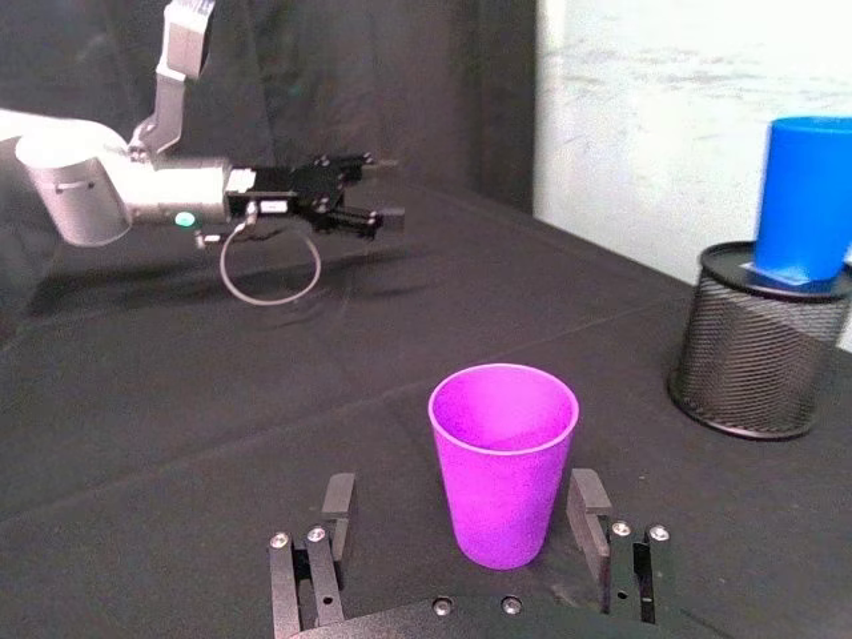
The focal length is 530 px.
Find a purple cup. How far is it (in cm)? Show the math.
Pixel: (503, 418)
Edges: (464, 551), (515, 365)
Apparent size = √((515 − 464)² + (551 − 365)²) = 193 px
Physical size ≈ 9.3 cm
Depth = focal length × physical size ÷ apparent size = 530 × 9.3 ÷ 193 = 25.5 cm
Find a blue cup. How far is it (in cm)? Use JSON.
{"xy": [806, 209], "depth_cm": 27.9}
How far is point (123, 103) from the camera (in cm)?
73.6
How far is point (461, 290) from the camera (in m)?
0.527
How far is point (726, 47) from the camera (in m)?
0.700
